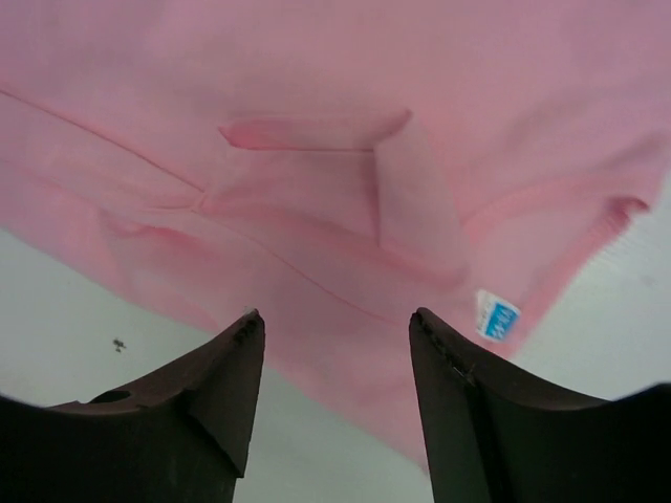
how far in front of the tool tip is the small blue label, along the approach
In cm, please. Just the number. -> 5.2
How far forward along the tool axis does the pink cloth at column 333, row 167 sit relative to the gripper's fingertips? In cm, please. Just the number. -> 11.6
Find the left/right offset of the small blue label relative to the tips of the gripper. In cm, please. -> 10.0 to the right
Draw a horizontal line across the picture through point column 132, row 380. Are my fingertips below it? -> no
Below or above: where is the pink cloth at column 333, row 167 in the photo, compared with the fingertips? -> above
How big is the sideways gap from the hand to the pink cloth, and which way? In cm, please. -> 0.1 to the left
